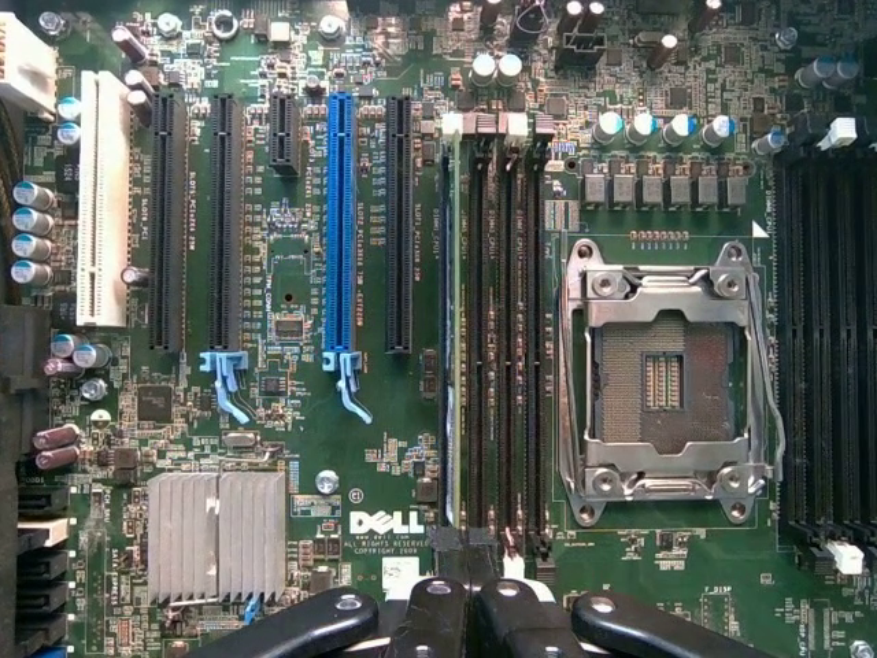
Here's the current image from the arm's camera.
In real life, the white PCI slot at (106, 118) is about 8.6 cm long.
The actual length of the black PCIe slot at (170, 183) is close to 9.0 cm.
